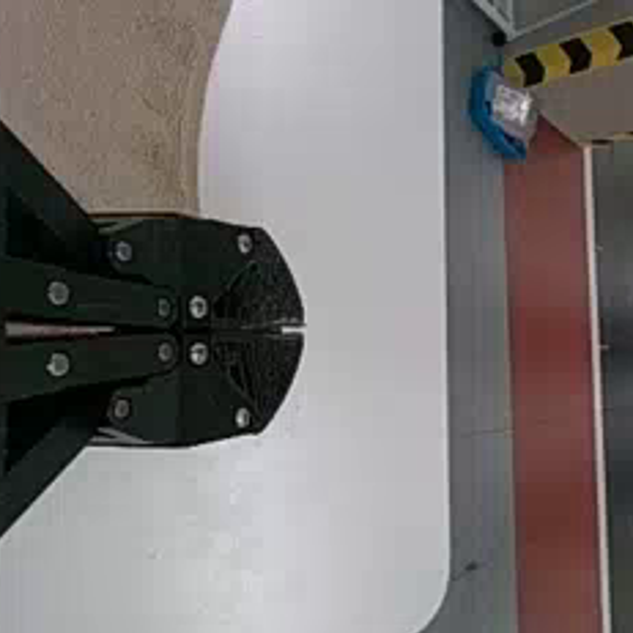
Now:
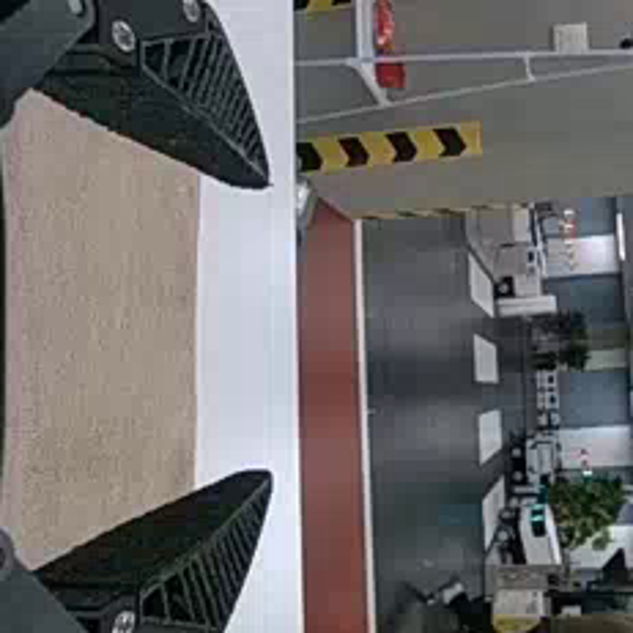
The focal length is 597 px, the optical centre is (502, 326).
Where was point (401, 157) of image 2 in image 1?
[627, 51]
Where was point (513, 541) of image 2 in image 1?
out of view
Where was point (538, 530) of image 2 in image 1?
out of view
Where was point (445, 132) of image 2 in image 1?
out of view
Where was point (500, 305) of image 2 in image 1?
out of view
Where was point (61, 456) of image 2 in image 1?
out of view
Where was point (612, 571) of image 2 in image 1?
out of view
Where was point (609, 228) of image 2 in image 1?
out of view
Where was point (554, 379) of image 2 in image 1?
out of view
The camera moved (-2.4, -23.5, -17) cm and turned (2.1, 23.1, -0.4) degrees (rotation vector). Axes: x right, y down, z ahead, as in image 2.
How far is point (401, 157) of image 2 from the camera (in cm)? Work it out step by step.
Match in image 1: (627, 51)
Lens distortion: small
Corrected for the turn = (627, 51) rotated by (-2.1, -23.1, 0.4) degrees = (385, 78)
Disparity in y = 78 - 157 = -79 px
Pixels from centre = 78 - 326 = -248 px
Depth = (focal length · move down - pixels from centre · move ahead) / disparity = (597 · (-23.5) - (-248) · (-17)) / (-79) = (-14029.5 - 4216) / (-79) = -18245.5 / (-79) = 231.0 cm
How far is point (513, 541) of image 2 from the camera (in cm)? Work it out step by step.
Match in image 1: out of view, so can't triangulate
Depth by eye ≈ 736.6 cm
